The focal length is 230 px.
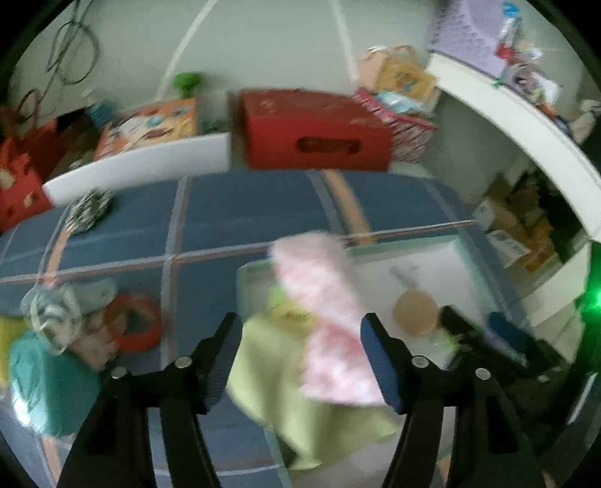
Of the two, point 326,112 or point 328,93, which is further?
point 328,93

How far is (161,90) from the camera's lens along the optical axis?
41.2 centimetres

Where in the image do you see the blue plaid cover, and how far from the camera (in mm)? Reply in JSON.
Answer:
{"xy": [233, 210], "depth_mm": 278}

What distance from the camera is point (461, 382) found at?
2.32 inches

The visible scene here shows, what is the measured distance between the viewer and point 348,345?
0.463 feet

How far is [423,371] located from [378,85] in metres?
0.675

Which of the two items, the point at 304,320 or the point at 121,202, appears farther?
the point at 121,202

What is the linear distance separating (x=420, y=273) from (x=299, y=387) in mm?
203

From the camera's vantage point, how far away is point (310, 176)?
0.347 m

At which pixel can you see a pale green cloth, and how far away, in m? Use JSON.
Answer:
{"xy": [301, 424], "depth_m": 0.126}

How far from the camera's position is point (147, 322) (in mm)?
181

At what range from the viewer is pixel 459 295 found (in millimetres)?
250

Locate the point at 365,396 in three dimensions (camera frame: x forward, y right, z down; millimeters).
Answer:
(123, 42, 87)

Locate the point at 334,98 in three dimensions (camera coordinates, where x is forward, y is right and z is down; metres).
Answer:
(0.518, 0.097, -0.436)

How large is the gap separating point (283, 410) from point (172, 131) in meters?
0.464

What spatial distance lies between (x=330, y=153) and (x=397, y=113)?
238 mm

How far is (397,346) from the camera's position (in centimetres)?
8.5

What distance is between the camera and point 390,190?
36.0 cm

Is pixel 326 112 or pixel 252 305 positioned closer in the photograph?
pixel 252 305
